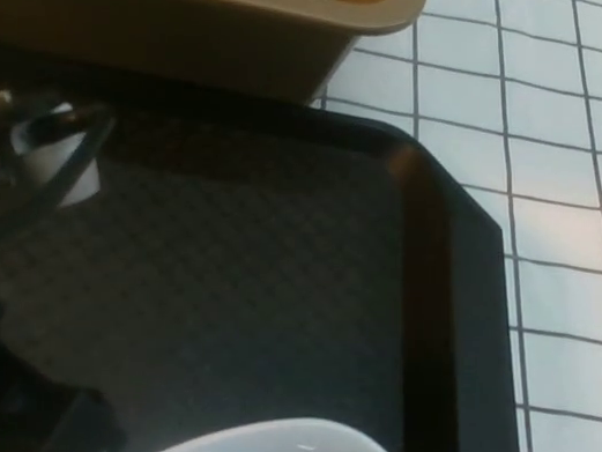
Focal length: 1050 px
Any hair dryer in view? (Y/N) N
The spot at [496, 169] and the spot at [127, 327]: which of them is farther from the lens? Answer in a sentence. Ranking the spot at [496, 169] and the spot at [127, 327] by depth, the farther comes out as the spot at [496, 169].
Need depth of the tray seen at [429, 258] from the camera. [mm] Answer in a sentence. The tray seen at [429, 258] is at a depth of 454 millimetres.
